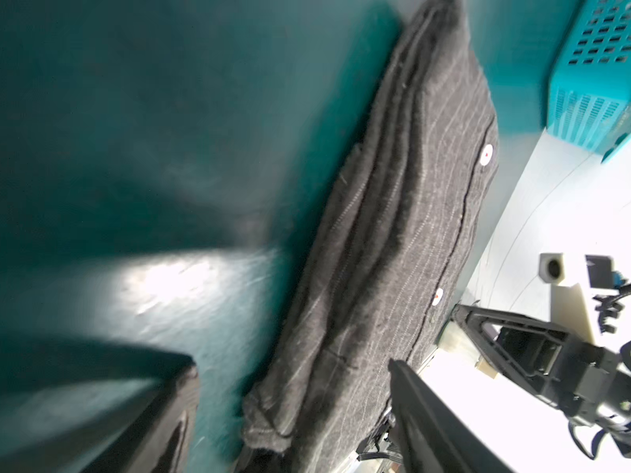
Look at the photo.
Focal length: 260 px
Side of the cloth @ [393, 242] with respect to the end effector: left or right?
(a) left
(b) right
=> b
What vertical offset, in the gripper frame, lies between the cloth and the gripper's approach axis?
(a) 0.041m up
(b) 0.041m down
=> a
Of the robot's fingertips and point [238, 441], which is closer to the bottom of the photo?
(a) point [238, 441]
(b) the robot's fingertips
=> a
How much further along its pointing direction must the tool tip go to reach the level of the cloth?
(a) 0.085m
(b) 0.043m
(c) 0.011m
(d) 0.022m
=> d
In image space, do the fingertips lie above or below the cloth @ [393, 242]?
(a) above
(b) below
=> b
